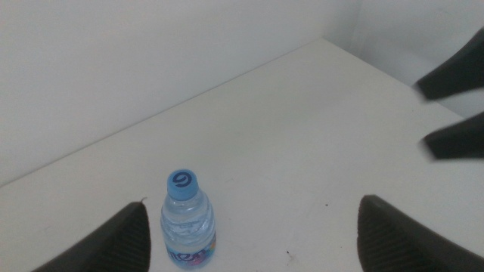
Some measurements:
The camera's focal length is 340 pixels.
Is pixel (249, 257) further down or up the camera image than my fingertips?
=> down
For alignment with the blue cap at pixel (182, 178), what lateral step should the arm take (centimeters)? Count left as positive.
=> +6.5
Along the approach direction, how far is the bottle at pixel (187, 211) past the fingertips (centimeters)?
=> 21.7
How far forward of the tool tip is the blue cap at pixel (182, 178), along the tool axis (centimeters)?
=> 21.5
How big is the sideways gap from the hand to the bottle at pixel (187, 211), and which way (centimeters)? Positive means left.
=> +6.3
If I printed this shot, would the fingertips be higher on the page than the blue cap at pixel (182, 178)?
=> no
